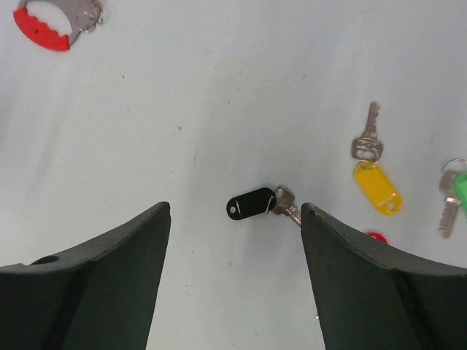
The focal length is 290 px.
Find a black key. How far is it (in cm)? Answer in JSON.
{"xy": [257, 202], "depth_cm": 25.9}
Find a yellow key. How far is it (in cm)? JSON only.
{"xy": [372, 180], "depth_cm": 23.6}
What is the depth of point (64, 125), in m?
0.340
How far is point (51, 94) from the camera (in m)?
0.352
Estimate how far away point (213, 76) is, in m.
0.292
